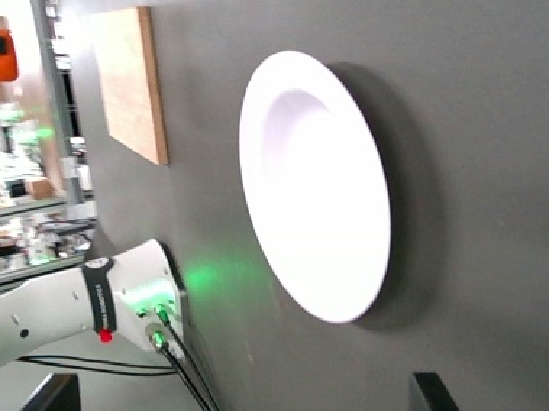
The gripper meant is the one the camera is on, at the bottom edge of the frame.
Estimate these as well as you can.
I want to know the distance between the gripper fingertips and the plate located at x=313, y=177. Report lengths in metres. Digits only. 0.328
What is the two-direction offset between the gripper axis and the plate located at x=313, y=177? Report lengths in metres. right by 0.050 and up by 0.038
